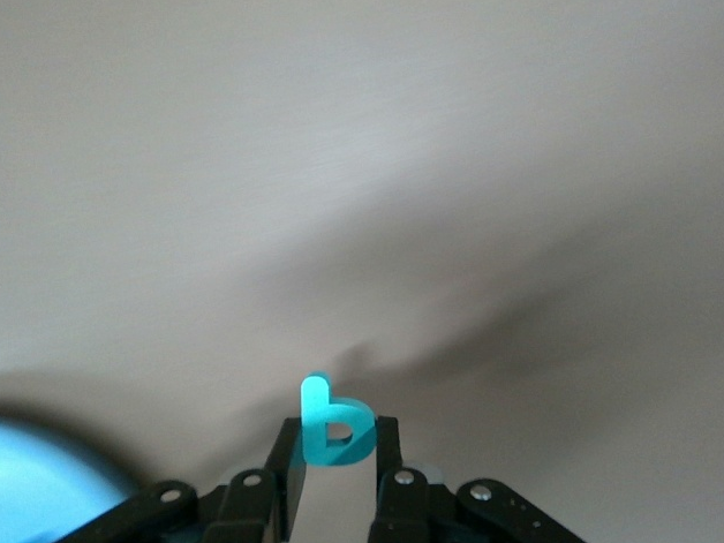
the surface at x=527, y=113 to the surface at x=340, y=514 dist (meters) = 0.190
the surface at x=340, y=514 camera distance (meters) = 0.201
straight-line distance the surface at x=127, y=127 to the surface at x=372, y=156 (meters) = 0.103
